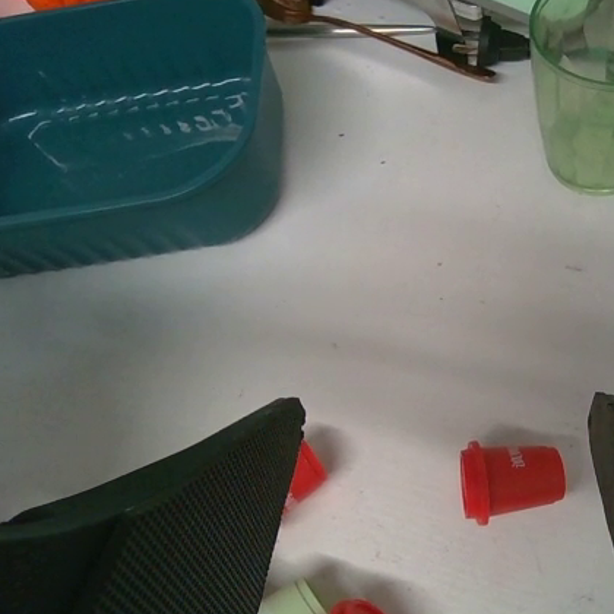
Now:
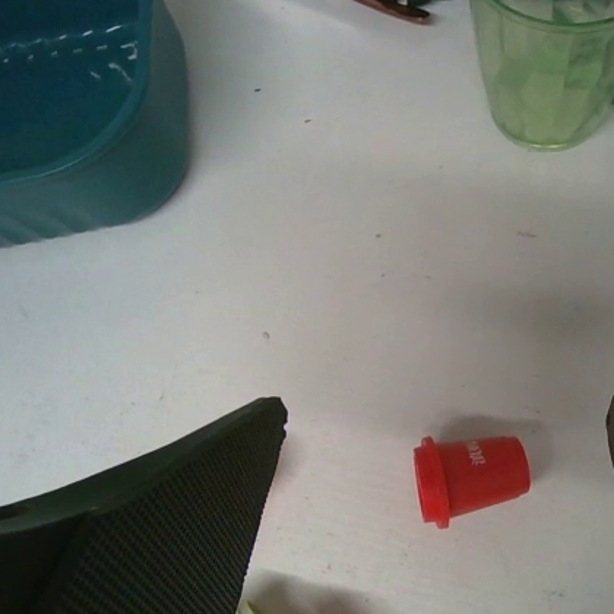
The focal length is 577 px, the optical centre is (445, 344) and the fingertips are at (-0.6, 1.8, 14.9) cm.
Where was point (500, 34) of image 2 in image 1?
[556, 92]
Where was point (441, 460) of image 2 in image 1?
[485, 462]
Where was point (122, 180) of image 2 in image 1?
[223, 207]
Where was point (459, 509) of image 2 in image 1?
[499, 509]
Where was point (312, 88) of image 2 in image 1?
[389, 134]
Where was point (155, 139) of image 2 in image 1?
[255, 173]
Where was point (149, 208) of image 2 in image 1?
[243, 232]
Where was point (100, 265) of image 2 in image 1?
[197, 279]
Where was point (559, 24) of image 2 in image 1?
[610, 83]
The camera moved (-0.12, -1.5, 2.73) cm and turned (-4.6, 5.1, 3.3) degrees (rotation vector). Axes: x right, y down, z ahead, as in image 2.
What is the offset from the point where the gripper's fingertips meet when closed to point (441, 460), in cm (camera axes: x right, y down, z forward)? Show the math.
In image 1: (485, 462)
Lens distortion: small
Corrected for the turn = (485, 462) rotated by (4.6, -5.1, -3.3) degrees = (439, 413)
Parallax in y = 413 - 460 = -47 px
Pixels from centre = 413 - 344 = 69 px
Depth = (focal length * move down - pixels from centre * move ahead) / parallax = (577 * (-1.5) - 69 * 2.73) / (-47) = (-865.5 - 188.37) / (-47) = -1053.87 / (-47) = 22.4 cm
Right of the camera = (x - centre x) * depth / focal length = (441 - 445) * 22.4 / 577 = -0.2 cm
Down from the camera = (y - centre y) * depth / focal length = (460 - 344) * 22.4 / 577 = 4.5 cm
Offset = (right, down, depth) - fingertips = (-0.2, 4.5, 22.4) - (-0.6, 1.8, 14.9) = (0.4, 2.7, 7.5) cm
If I closed now, would that point be between the fingertips? no
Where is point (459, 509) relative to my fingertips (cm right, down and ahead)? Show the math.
In image 1: (499, 509)
Lens distortion: small
Corrected for the turn = (499, 509) rotated by (4.6, -5.1, -3.3) degrees = (455, 457)
Parallax in y = 457 - 509 = -52 px
Pixels from centre = 457 - 344 = 113 px
Depth = (focal length * move down - pixels from centre * move ahead) / parallax = (577 * (-1.5) - 113 * 2.73) / (-52) = (-865.5 - 308.49) / (-52) = -1173.99 / (-52) = 22.6 cm
Right of the camera = (x - centre x) * depth / focal length = (459 - 445) * 22.6 / 577 = 0.5 cm
Down from the camera = (y - centre y) * depth / focal length = (509 - 344) * 22.6 / 577 = 6.5 cm
Offset = (right, down, depth) - fingertips = (0.5, 6.5, 22.6) - (-0.6, 1.8, 14.9) = (1.1, 4.7, 7.7) cm
If I closed now, would that point be between the fingertips? no
